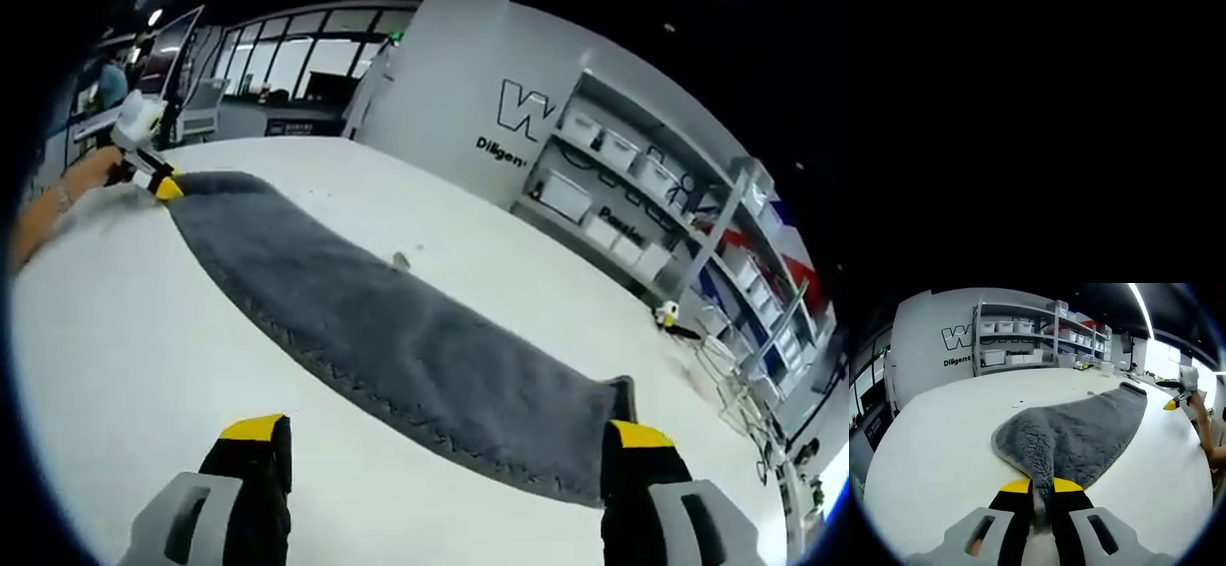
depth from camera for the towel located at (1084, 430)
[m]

0.187

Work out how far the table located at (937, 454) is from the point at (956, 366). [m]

2.382

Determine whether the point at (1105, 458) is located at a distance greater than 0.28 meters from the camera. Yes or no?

no

